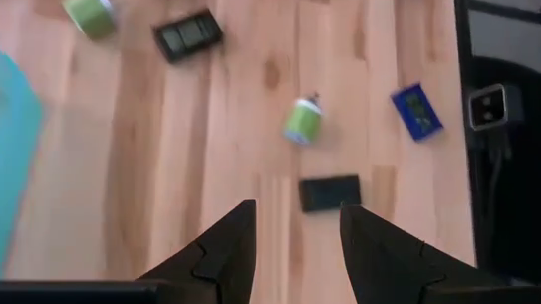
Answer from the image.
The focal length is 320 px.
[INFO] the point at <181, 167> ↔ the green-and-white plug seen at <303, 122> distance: 0.13 meters
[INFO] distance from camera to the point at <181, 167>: 0.31 meters
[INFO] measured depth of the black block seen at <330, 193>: 0.33 meters
